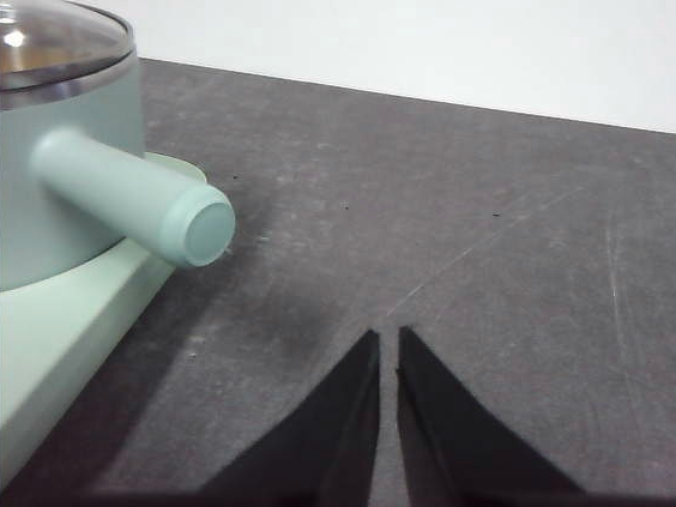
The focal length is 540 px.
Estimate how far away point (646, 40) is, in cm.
65.3
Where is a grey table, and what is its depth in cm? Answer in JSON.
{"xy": [533, 257], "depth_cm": 41.2}
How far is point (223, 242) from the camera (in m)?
0.21
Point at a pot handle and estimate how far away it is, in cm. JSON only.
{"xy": [138, 199], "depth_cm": 19.4}
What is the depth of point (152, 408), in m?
0.26
